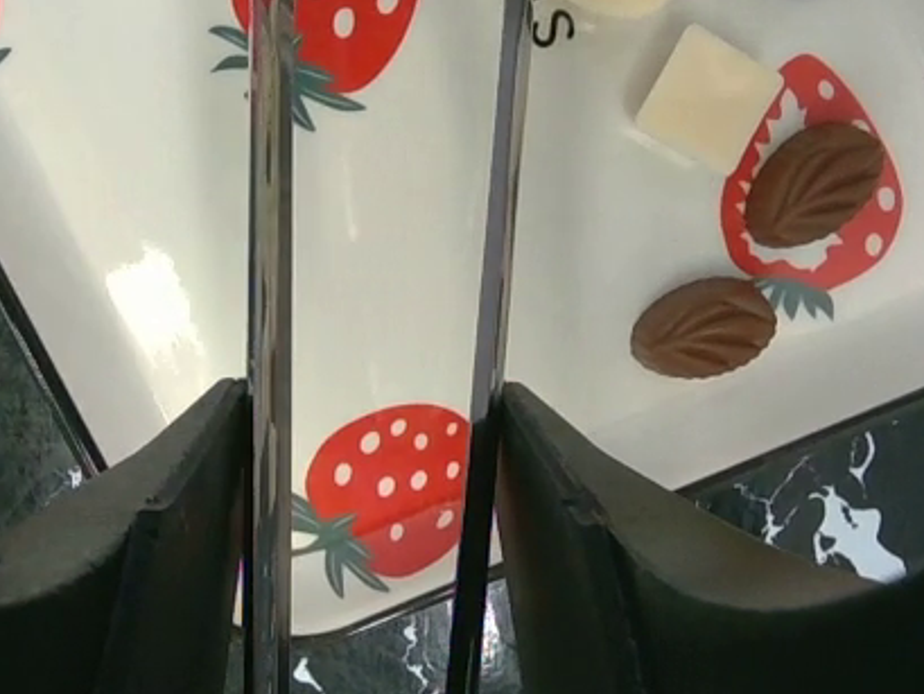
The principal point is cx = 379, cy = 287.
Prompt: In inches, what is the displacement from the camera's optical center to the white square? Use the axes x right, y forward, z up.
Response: 3.1, 8.3, 1.8

